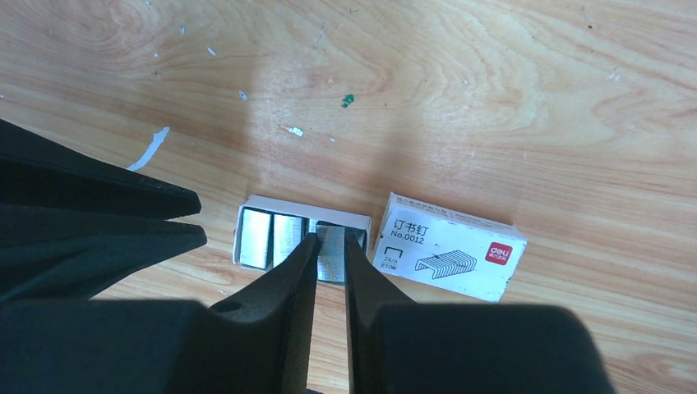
Of the spot at pixel (220, 228) and the spot at pixel (447, 92), the more distant from the viewpoint is the spot at pixel (220, 228).
In camera coordinates, the white tray at (271, 202) has a depth of 0.156 m.
The distance from the camera to the labelled box at (447, 257) is 0.140 m.
From the white tray at (271, 202) to the labelled box at (447, 257) it is 0.078 m.
The photo places the spot at pixel (412, 156) at a depth of 0.146 m.
The depth of the spot at pixel (282, 116) is 0.148 m.
